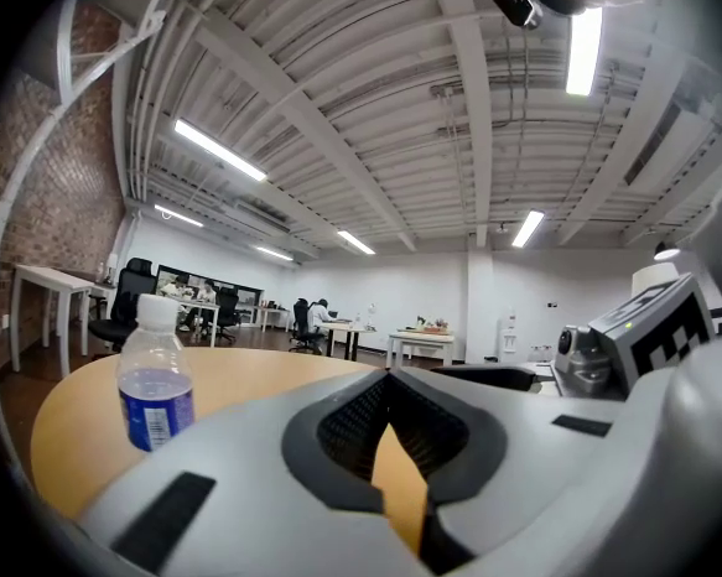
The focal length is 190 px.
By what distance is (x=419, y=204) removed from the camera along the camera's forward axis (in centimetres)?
290.3

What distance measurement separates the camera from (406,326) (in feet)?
13.460

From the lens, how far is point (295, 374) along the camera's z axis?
1.948 feet

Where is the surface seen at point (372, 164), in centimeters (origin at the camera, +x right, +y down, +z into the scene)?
(11.6, -163.9, 214.5)

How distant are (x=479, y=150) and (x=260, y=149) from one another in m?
2.657

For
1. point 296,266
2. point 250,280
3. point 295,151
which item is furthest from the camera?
point 296,266

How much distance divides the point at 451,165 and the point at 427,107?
871 mm

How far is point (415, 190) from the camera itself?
2.525 m

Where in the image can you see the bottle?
[155,380]

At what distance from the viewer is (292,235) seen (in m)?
4.857

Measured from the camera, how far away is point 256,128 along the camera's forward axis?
5.403 ft

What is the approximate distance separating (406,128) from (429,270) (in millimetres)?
3025

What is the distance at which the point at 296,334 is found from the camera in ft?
11.224

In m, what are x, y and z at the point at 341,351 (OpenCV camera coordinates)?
(-0.444, 1.375, 4.021)

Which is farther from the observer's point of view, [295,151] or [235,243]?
[235,243]

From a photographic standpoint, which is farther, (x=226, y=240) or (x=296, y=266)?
(x=296, y=266)

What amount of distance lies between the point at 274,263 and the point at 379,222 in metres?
3.601

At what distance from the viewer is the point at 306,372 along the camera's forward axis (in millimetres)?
638
